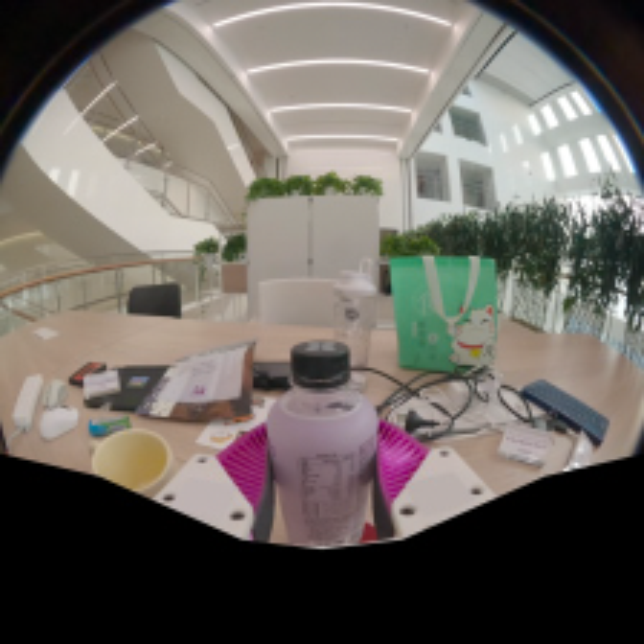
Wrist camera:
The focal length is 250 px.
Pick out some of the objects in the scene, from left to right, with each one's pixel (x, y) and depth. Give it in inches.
black chair: [148, 300]; 51.4 in
green plant: [205, 248]; 115.1 in
green plant: [234, 248]; 119.4 in
green plant: [263, 188]; 106.2 in
white chair: [280, 300]; 38.8 in
white cabinet: [294, 237]; 108.9 in
green plant: [303, 185]; 106.8 in
green plant: [329, 182]; 105.9 in
clear plastic bottle: [355, 294]; 19.4 in
green plant: [360, 185]; 105.6 in
green plant: [412, 242]; 107.2 in
green gift bag: [444, 306]; 19.0 in

